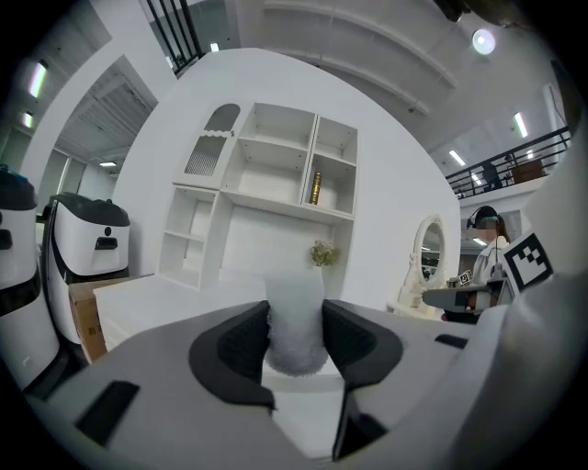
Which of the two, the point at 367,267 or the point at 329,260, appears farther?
the point at 367,267

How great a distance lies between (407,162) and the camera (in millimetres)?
1068

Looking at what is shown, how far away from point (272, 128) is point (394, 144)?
1.177 m

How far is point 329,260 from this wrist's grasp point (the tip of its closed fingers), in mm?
707

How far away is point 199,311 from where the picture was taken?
1.379ft

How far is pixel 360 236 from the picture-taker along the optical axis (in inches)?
37.13

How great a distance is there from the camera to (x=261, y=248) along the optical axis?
85.7 centimetres

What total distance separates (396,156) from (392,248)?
34.74 inches

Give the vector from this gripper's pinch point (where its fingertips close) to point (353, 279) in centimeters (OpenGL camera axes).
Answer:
(40.9, -26.0, -81.4)

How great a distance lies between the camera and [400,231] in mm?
1003

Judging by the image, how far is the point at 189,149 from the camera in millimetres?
583

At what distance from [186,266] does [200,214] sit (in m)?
0.360

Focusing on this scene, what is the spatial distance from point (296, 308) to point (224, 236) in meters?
0.818

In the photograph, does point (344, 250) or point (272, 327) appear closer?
point (272, 327)

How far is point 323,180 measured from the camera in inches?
36.30

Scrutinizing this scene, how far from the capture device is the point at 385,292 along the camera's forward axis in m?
0.962

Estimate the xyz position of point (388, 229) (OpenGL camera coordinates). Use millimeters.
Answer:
(742, 47, -984)

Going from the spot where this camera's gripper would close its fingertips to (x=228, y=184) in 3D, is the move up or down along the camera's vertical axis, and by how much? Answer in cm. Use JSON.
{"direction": "up", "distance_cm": 33.3}

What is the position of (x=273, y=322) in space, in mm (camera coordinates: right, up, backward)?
(-17, -69, -98)

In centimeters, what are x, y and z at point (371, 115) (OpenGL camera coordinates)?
(78.6, 123.8, -104.5)

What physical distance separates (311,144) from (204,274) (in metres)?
0.882

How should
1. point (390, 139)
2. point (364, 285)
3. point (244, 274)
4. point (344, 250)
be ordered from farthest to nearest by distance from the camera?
1. point (390, 139)
2. point (364, 285)
3. point (244, 274)
4. point (344, 250)

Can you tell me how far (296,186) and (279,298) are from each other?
0.879 m

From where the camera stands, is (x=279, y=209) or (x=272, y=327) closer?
(x=272, y=327)

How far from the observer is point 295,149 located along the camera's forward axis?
673 millimetres

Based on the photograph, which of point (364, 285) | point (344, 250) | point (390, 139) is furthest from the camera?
point (390, 139)

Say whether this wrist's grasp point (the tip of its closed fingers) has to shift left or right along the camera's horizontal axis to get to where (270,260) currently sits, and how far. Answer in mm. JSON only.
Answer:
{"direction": "left", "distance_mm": 160}
